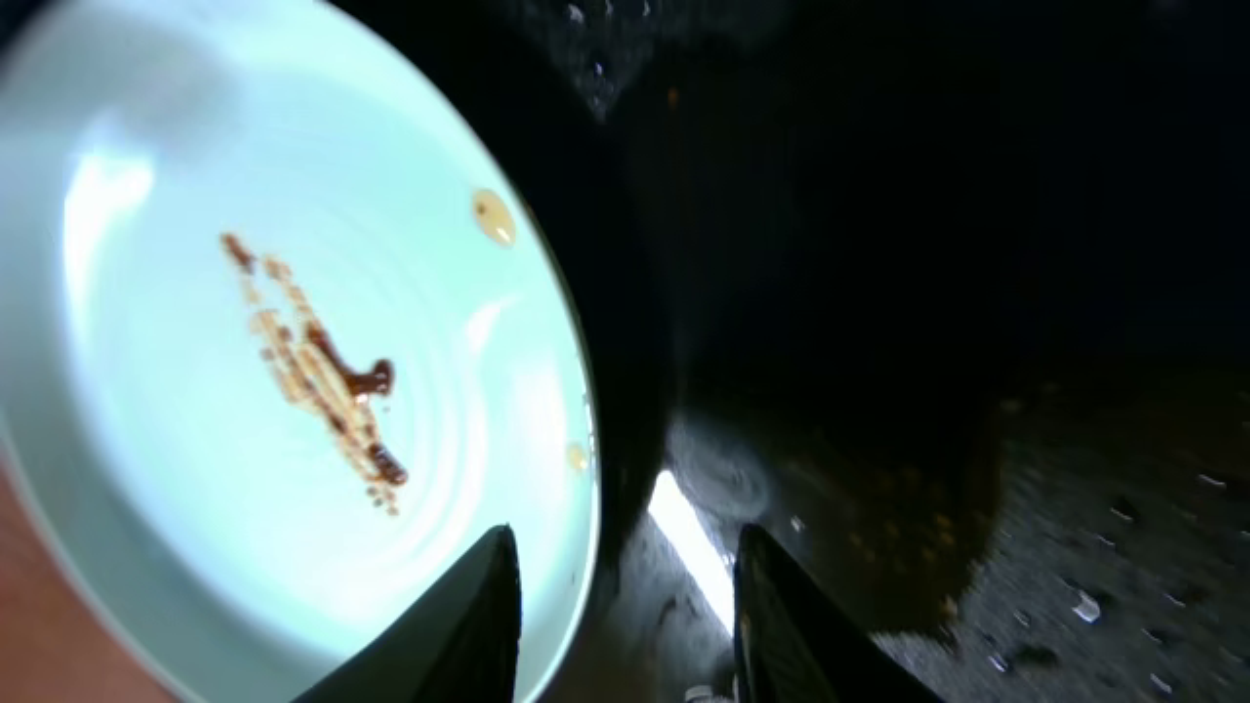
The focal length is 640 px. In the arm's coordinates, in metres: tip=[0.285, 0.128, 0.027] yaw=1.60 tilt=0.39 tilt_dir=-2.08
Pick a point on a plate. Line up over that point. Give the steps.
Plate: at (297, 403)
Where the gripper would land: (674, 489)
Error right in the image ~ -0.099 m
Error up in the image ~ 0.006 m
Image right, in the arm's axes = (cos(yaw), sin(yaw)) = (cos(1.60), sin(1.60)) = (-0.029, 1.000)
Image up, in the arm's axes = (-sin(yaw), cos(yaw)) = (-1.000, -0.029)
Move = error right * image right + error up * image up = -0.099 * (-0.029, 1.000) + 0.006 * (-1.000, -0.029) = (-0.003, -0.099) m
Target = tip + move = (0.285, 0.128) + (-0.003, -0.099) = (0.282, 0.029) m
Distance to move = sqrt((-0.003)**2 + (-0.099)**2) = 0.099 m
Lined up before moving (within 0.02 m)? 0.099 >= 0.02, so no
